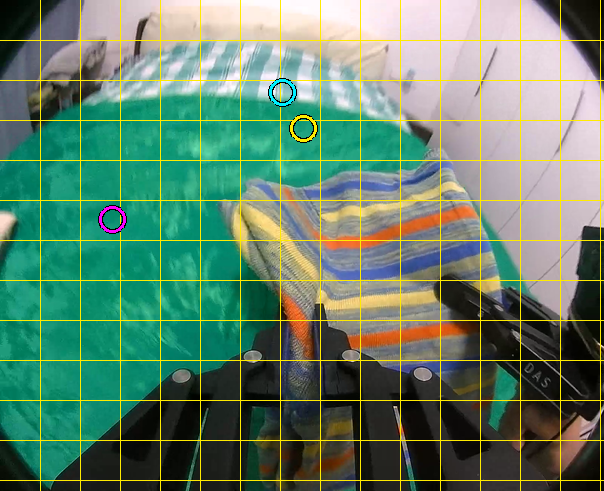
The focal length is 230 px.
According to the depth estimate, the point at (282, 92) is eighty-three centimetres from the camera.
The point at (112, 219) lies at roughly twenty-three centimetres from the camera.
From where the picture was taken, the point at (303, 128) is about fifty-four centimetres away.
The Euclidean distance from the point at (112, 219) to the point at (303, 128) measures forty-nine centimetres.
